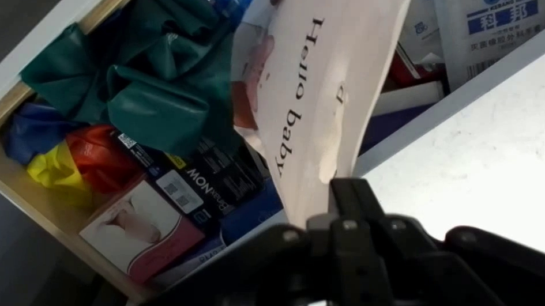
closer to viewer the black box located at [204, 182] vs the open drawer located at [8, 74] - The open drawer
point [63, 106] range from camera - 537 mm
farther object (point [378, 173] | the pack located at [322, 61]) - Point [378, 173]
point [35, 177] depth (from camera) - 622 mm
